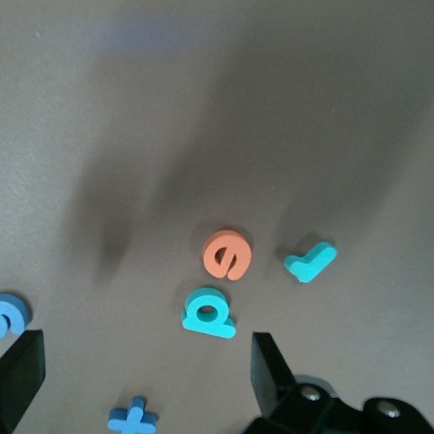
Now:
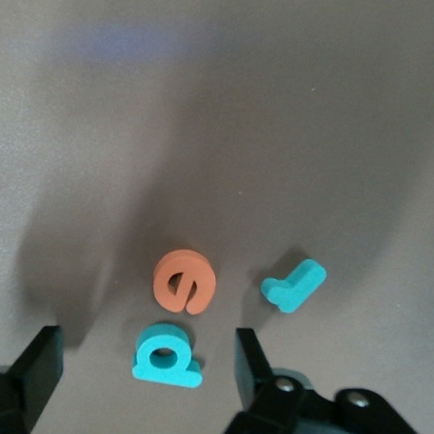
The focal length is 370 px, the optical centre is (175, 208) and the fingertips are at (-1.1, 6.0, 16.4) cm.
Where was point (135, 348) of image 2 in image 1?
[185, 305]
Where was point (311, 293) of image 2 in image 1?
[324, 268]
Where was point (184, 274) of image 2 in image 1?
[227, 249]
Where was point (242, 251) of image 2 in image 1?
[272, 233]
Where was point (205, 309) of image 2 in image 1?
[241, 277]
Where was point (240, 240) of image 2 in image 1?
[271, 223]
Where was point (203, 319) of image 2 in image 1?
[239, 284]
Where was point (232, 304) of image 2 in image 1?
[263, 273]
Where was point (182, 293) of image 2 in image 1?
[225, 263]
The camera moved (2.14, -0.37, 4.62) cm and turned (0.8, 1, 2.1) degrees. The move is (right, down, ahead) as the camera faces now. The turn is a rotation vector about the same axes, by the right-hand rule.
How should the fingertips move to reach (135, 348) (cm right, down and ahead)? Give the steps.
Match in image 1: (185, 305)
Lens distortion: small
Without the rotation = (185, 305) rotated by (-0.8, -1, -2.1) degrees = (182, 310)
Parallax in x = 182 − 135 = 47 px
Pixels from centre = 182 − 175 = 7 px
Depth = (focal length × move right − pixels from centre × move ahead) ÷ parallax = (370 × 2.14 − 7 × 4.62) ÷ 47 = (791.8 − 32.34) ÷ 47 = 759.46 ÷ 47 = 16.2 cm
Right of the camera = (x − centre x) × depth ÷ focal length = (135 − 175) × 16.2 ÷ 370 = -1.8 cm
Down from the camera = (y − centre y) × depth ÷ focal length = (348 − 208) × 16.2 ÷ 370 = 6.1 cm
From the fingertips = (right, down, depth) − fingertips = (-1.8, 6.1, 16.2) − (-1.1, 6.0, 16.4) = (-0.7, 0.1, -0.2) cm
Would closing now pinch that exact spot? yes
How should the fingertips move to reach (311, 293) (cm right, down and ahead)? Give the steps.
Match in image 1: (324, 268)
Lens distortion: small
Without the rotation = (324, 268) rotated by (-0.8, -1, -2.1) degrees = (319, 268)
Parallax in y = 268 − 293 = -25 px
Pixels from centre = 268 − 208 = 60 px
Depth = (focal length × move down − pixels from centre × move ahead) ÷ parallax = (370 × (-0.37) − 60 × 4.62) ÷ (-25) = (-136.9 − 277.2) ÷ (-25) = -414.1 ÷ (-25) = 16.6 cm
Right of the camera = (x − centre x) × depth ÷ focal length = (311 − 175) × 16.6 ÷ 370 = 6.1 cm
Down from the camera = (y − centre y) × depth ÷ focal length = (293 − 208) × 16.6 ÷ 370 = 3.8 cm
From the fingertips = (right, down, depth) − fingertips = (6.1, 3.8, 16.6) − (-1.1, 6.0, 16.4) = (7.2, -2.2, 0.2) cm
Would closing now pinch that exact spot? no
